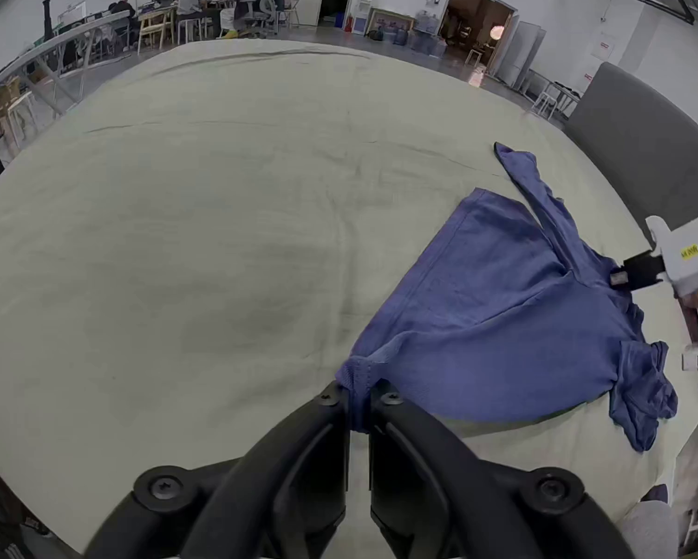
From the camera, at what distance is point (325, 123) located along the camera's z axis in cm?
38.1

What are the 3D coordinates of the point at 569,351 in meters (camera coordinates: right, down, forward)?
(0.247, 0.085, 0.224)

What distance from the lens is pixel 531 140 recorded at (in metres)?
0.614

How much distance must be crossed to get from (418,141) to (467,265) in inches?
10.20

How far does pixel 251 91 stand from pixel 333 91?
0.173 metres

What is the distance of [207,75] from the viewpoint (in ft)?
1.501

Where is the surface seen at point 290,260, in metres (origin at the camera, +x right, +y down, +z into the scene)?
(-0.053, -0.017, 0.235)

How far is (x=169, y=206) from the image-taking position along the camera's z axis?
0.242m

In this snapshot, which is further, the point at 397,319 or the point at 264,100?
the point at 264,100

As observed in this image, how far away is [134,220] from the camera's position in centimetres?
22.4

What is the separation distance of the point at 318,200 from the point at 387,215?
7.9 cm

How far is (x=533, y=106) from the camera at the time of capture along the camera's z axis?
3.795m

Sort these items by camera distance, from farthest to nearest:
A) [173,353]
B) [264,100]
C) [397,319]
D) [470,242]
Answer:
[264,100] → [470,242] → [397,319] → [173,353]

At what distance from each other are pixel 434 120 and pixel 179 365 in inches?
23.70

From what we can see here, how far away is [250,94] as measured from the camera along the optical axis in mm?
411

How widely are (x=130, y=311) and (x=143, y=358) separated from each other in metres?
0.047

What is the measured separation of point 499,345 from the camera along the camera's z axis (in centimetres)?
22.3

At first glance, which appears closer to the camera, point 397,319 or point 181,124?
point 397,319

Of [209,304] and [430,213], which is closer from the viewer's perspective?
[209,304]

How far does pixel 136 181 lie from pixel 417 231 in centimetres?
35.8

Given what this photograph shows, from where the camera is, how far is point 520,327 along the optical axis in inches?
9.29

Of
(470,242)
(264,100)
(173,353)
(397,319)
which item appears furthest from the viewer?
(264,100)

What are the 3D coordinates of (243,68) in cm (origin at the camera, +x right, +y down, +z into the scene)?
(-28.2, -54.6, 50.7)
